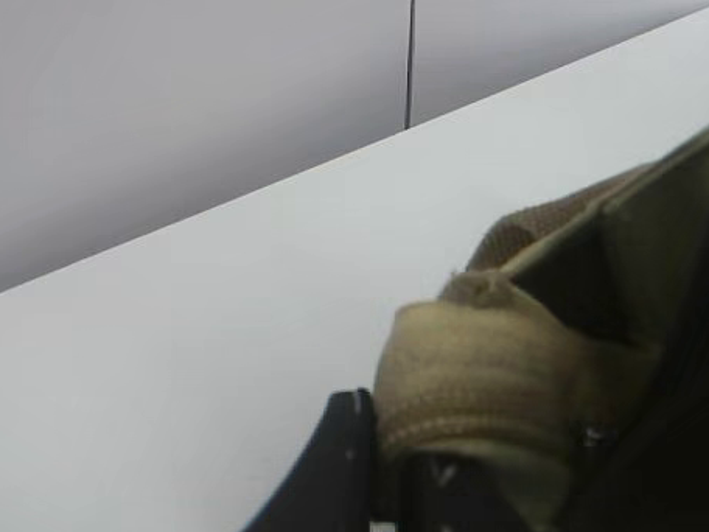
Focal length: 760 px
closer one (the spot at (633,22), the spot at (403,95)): the spot at (403,95)
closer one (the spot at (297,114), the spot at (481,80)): the spot at (297,114)
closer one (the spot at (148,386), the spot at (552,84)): the spot at (148,386)
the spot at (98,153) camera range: 44.9 cm
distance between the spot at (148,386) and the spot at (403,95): 32.2 cm
